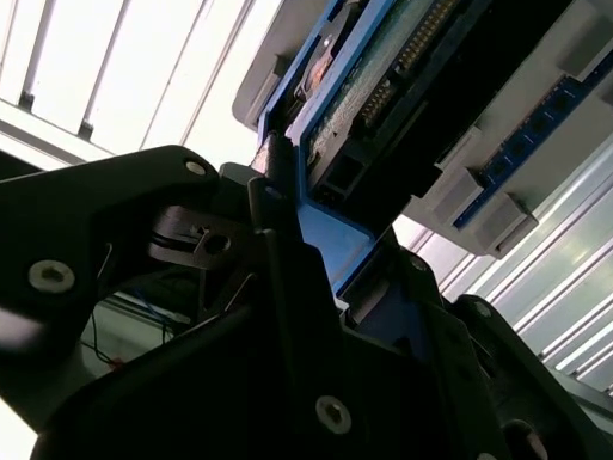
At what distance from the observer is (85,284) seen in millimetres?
69

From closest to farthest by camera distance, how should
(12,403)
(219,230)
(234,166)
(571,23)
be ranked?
1. (12,403)
2. (219,230)
3. (234,166)
4. (571,23)

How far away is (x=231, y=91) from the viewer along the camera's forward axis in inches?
11.29

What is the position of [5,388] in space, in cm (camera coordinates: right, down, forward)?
(-4.1, 2.2, 6.2)

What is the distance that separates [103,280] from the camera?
9.0 cm

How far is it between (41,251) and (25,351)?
15 mm

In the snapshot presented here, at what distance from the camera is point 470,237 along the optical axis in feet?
1.080

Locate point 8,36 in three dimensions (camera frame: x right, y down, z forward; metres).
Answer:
(-0.177, -0.115, 0.268)

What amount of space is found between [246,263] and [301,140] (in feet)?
0.210

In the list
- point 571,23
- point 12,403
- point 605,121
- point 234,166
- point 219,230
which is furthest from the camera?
point 605,121

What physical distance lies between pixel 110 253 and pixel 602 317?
0.403m

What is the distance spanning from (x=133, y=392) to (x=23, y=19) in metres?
0.286

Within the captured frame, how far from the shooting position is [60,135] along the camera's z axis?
30.2cm

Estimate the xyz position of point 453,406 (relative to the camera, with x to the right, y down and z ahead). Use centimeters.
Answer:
(2.4, 2.8, 7.8)

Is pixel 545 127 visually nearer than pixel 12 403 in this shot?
No

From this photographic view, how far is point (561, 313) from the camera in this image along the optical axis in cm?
38.0

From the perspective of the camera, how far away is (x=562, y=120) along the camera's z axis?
26.0 cm

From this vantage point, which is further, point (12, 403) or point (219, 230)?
point (219, 230)

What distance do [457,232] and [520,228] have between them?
4.0 centimetres

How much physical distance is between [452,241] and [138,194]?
27.8cm

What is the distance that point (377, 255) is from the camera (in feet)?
0.438

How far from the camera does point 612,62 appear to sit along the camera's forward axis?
0.810 feet

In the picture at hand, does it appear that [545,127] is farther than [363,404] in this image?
Yes
